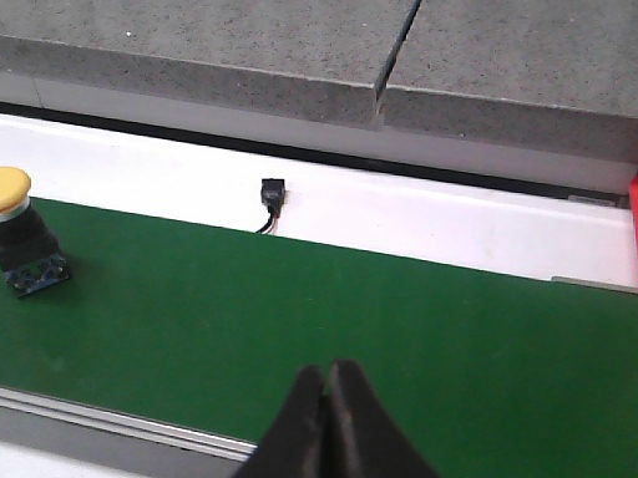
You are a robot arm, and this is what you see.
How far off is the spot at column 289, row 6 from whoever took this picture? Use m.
0.623 m.

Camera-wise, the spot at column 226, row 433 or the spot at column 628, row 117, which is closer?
The spot at column 226, row 433.

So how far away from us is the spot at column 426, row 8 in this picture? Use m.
0.615 m.

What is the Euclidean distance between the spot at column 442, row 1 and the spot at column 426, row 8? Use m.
0.023 m.

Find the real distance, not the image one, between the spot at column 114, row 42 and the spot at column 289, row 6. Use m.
0.175 m.

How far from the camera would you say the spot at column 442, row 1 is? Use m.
0.624 m.

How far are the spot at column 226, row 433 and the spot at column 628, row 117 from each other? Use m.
0.372 m.

